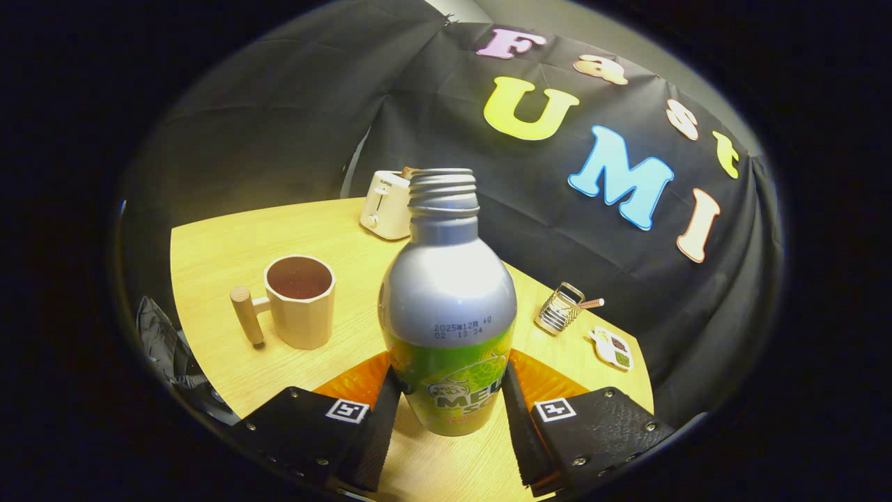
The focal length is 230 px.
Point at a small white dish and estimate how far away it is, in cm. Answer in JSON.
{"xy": [611, 347], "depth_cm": 43.3}
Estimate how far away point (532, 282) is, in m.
0.654
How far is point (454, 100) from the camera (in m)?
0.700
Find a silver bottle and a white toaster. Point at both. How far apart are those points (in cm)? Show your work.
Silver bottle: at (446, 307), depth ≈ 7.9 cm
White toaster: at (387, 203), depth ≈ 56.1 cm
Difference in the image plane ≈ 25.1 cm
Depth difference = 56.1 - 7.9 = 48.2 cm
Total distance = √(difference in the image plane² + depth difference²) = √(25.1² + 48.2²) = 54.3 cm
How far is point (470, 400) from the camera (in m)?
0.100
